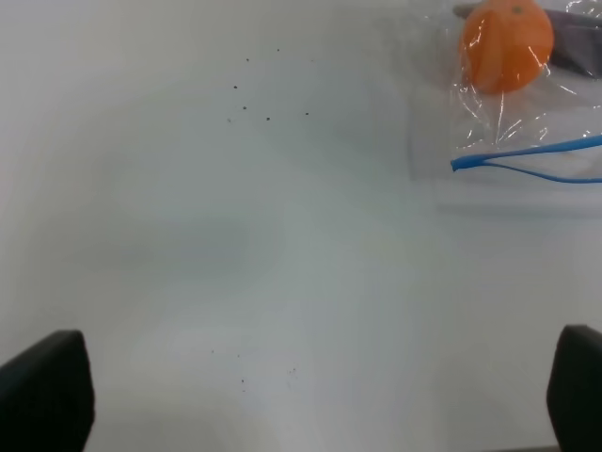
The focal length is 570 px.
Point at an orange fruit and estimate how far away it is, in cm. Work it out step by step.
Position in the image: (506, 41)
Endpoints: (460, 47), (552, 47)
Size in pixels = 552 - 460 = 92 px
Actual size ≈ 7.4 cm
Depth = focal length × actual size / size in pixels = 570 × 7.4 / 92 = 45.8 cm
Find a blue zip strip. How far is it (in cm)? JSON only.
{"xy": [475, 160], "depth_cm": 45.2}
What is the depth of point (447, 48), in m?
0.519
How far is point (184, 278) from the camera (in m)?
0.398
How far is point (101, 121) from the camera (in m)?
0.473
